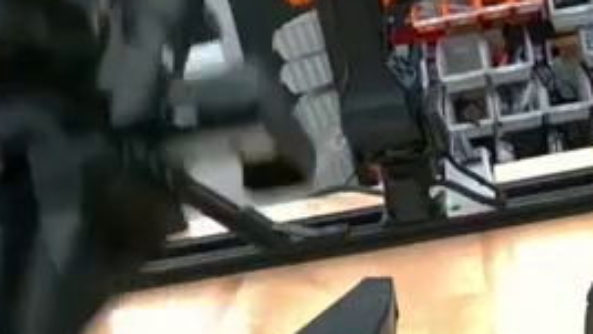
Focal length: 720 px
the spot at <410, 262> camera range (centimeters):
65.4
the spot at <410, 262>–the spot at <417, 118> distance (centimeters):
13.4
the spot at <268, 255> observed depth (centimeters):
72.7
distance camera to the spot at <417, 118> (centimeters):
66.5
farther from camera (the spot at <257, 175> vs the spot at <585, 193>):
spot at <585, 193>
